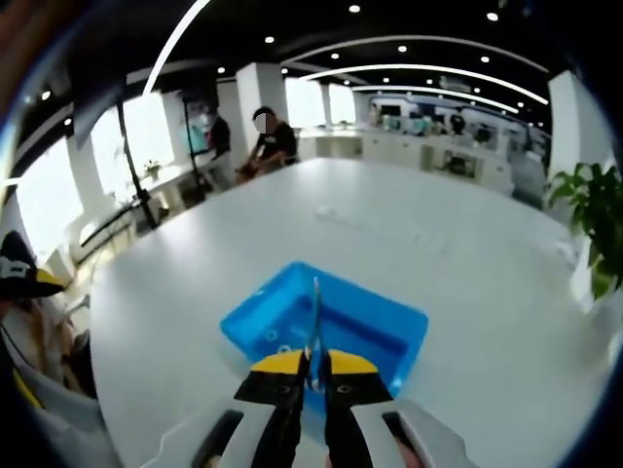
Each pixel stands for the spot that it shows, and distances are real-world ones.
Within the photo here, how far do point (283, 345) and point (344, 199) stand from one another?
0.421 m

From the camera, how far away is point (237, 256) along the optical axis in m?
0.367

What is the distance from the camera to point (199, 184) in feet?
5.032

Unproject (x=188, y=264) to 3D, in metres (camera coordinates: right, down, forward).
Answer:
(-0.254, 0.033, 0.361)

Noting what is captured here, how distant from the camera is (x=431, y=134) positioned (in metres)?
3.353

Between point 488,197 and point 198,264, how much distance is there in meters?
0.885

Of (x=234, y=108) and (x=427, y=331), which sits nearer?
(x=427, y=331)

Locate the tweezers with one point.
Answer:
(315, 318)

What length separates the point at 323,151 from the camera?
2677 millimetres

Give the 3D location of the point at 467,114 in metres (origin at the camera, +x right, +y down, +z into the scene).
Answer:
(3.242, -2.824, 2.728)

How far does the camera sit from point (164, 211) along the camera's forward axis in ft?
5.717

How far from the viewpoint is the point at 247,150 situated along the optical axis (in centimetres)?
317.9

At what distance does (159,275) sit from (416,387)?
1.545 feet

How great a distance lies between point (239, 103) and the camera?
2754mm

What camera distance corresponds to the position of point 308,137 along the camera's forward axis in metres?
2.493

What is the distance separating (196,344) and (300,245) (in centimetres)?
24.5

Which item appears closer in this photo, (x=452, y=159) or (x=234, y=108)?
(x=234, y=108)

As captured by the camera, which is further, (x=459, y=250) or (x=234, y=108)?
(x=234, y=108)
